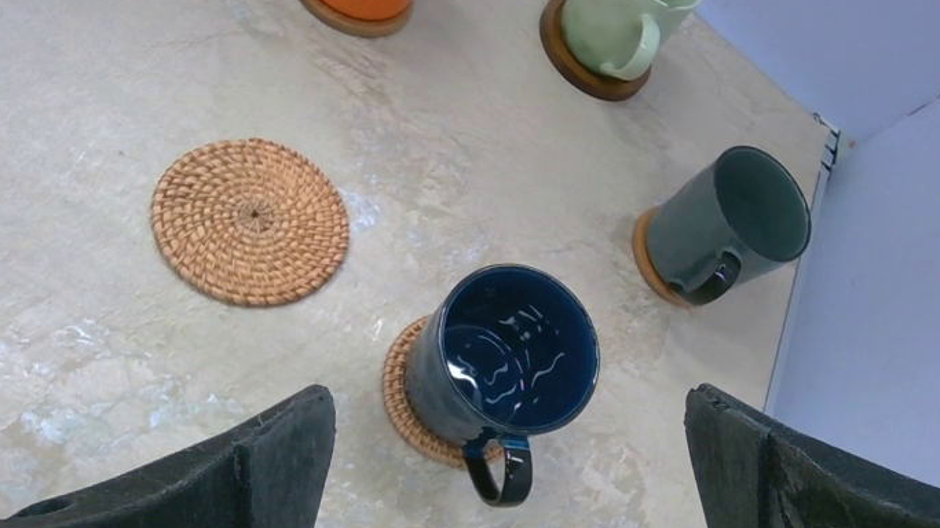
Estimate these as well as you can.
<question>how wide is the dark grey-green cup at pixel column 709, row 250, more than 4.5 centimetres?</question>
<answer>yes</answer>
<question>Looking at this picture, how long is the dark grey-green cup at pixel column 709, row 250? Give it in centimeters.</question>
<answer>11.5</answer>
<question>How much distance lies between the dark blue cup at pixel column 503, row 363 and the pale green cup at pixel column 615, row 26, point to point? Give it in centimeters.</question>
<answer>27.9</answer>
